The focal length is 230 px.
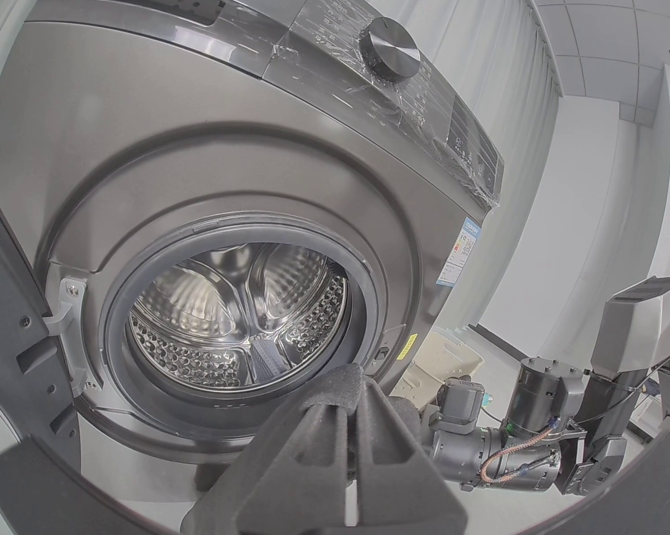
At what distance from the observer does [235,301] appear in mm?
524

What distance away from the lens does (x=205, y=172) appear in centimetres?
15.2

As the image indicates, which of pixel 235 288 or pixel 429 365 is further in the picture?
pixel 429 365

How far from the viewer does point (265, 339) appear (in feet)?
1.92

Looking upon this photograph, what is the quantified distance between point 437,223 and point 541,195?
239.9 centimetres

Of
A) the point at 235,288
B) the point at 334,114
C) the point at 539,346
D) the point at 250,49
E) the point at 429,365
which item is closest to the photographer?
the point at 250,49

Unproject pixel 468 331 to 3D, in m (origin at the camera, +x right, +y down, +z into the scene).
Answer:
(1.354, 0.669, 2.106)

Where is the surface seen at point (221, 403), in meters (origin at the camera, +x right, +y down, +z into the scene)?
(-0.186, 0.224, 0.329)

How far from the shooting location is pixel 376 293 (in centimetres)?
29.0

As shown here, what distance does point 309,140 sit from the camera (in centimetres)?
16.9

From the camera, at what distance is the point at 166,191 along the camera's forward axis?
0.14 m

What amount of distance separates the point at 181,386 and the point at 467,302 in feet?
6.96

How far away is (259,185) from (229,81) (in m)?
0.08

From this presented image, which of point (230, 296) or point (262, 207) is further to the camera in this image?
point (230, 296)

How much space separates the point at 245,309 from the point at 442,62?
4.222ft

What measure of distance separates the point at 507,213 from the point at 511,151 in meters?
0.52

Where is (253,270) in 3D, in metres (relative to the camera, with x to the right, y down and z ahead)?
(-0.183, 0.009, 0.509)

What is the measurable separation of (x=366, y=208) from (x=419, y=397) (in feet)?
1.93

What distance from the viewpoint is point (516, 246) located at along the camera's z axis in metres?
1.90

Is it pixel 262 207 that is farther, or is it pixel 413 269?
pixel 413 269

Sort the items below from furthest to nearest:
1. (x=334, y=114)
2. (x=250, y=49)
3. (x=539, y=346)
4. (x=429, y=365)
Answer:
(x=539, y=346)
(x=429, y=365)
(x=334, y=114)
(x=250, y=49)

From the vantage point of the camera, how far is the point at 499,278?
2.02 meters

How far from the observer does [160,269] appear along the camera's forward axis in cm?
15.8
